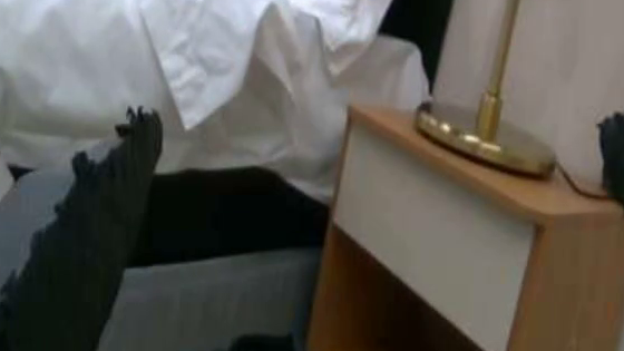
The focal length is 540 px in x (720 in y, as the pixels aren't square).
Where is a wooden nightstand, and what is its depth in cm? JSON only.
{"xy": [475, 284], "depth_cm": 72.2}
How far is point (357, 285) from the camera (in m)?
1.030
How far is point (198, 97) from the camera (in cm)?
72.9
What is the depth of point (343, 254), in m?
0.992
